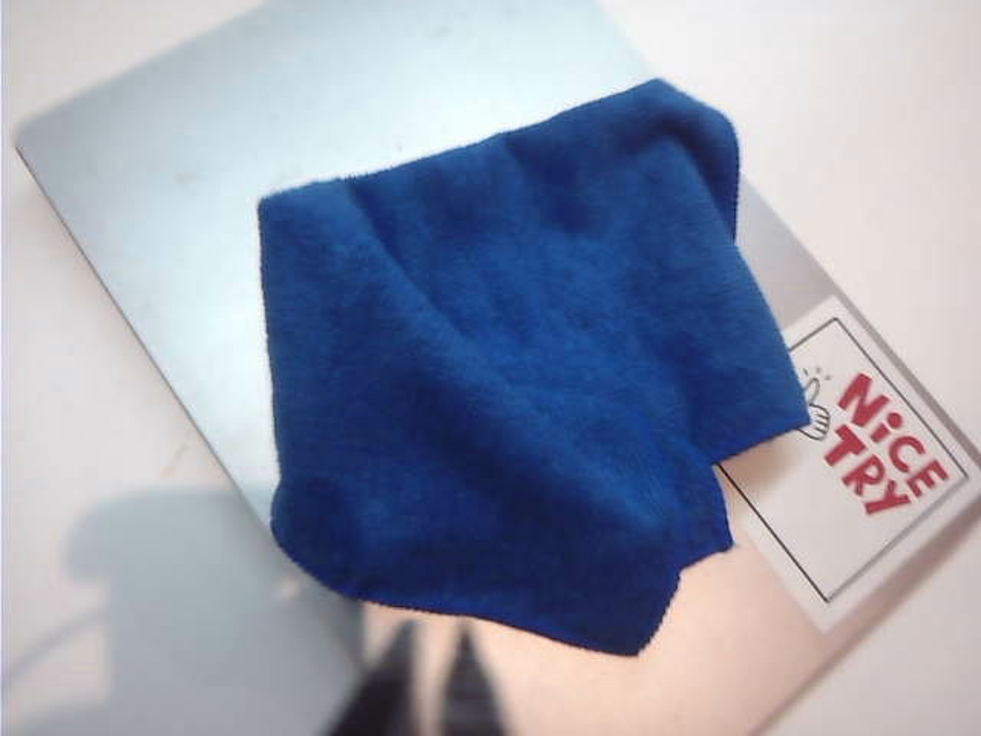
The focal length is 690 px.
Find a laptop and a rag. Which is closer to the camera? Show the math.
Laptop: at (230, 152), depth ≈ 26.7 cm
Rag: at (506, 399), depth ≈ 19.5 cm
Depths: 19.5 < 26.7
Answer: rag
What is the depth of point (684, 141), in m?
0.262
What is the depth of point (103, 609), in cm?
23.8
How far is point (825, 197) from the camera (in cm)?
31.2
